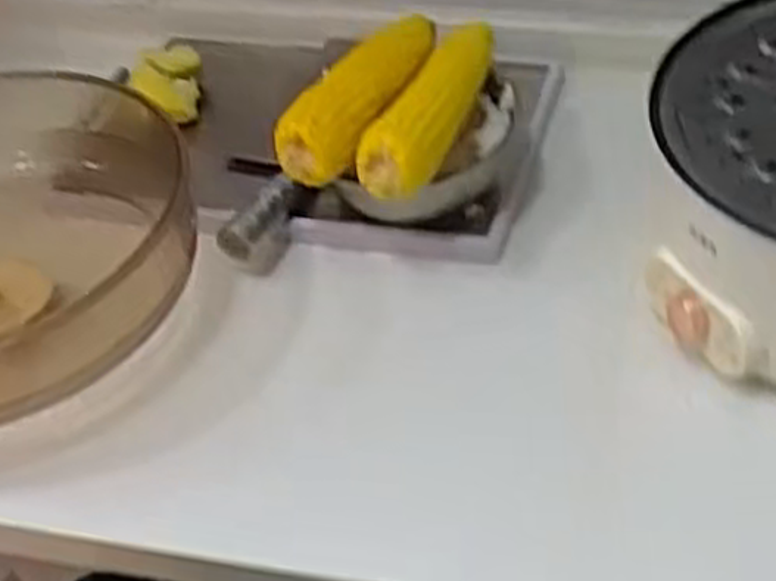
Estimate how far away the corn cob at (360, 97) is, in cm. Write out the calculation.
Endpoints: (414, 16), (303, 187)
True span: about 15.4 cm
Apparent span = sqrt((414 - 303)^2 + (187 - 16)^2) = 204 px
Focal length: about 1090 px
Depth = focal length * true span / apparent span = 1090 * 15.4 / 204 = 82.3 cm
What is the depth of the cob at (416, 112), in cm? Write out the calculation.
Endpoints: (492, 32), (365, 191)
True span: about 15.1 cm
Apparent span = sqrt((492 - 365)^2 + (191 - 32)^2) = 203 px
Depth = focal length * true span / apparent span = 1090 * 15.1 / 203 = 81.1 cm
